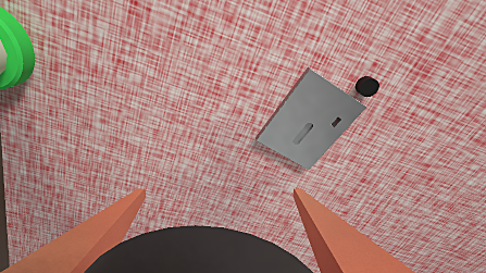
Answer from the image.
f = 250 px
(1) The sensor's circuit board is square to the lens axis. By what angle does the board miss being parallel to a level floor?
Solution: About 28 degrees
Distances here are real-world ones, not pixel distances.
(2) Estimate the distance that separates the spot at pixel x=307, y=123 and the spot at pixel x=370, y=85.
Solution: About 0.077 m
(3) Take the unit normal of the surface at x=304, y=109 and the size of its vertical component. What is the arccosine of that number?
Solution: About 0 degrees
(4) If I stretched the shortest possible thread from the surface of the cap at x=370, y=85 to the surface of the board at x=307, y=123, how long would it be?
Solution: About 0.007 m
